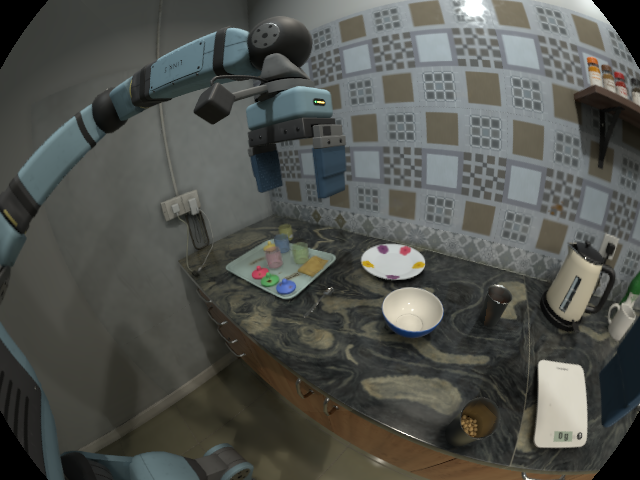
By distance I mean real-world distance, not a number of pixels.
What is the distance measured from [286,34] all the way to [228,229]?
1.111 m

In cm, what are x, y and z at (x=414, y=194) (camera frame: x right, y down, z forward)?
(35.0, -16.8, 74.5)

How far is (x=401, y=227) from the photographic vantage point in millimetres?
837

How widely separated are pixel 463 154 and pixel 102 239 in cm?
143.5

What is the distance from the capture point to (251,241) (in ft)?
3.417

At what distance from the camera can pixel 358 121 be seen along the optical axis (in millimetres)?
756

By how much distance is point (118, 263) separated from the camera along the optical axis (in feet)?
2.252

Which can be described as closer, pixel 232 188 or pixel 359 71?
pixel 359 71

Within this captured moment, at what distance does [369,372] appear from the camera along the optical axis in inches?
15.54

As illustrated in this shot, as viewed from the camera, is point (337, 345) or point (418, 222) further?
point (418, 222)

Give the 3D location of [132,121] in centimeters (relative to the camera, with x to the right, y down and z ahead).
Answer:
(-81.1, -51.3, 59.6)

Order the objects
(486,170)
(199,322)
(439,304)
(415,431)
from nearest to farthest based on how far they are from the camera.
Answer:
(415,431) → (439,304) → (486,170) → (199,322)

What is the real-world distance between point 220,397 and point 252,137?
4.918 feet

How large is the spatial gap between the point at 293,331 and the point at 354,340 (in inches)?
6.18

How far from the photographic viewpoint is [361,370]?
1.320ft

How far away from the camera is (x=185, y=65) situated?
0.579 feet

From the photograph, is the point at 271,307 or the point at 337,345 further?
the point at 271,307

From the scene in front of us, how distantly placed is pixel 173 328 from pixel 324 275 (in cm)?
92.9

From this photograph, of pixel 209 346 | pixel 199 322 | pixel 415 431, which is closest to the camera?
pixel 415 431

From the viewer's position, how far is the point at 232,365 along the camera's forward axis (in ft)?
4.209

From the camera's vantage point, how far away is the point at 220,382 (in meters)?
1.148

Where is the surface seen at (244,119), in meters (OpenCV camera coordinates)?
(-0.420, -0.670, 1.038)

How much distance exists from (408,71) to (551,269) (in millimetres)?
861
